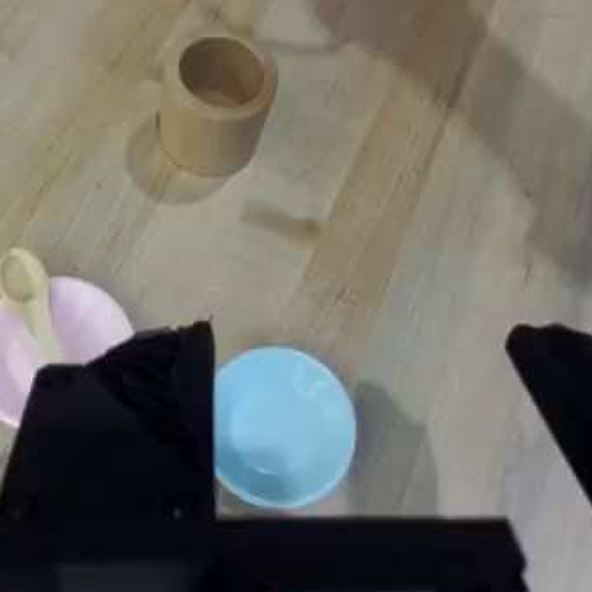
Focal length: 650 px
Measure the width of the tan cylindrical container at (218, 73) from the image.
About 55 millimeters across.
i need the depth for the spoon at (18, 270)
I'd estimate 324 millimeters.
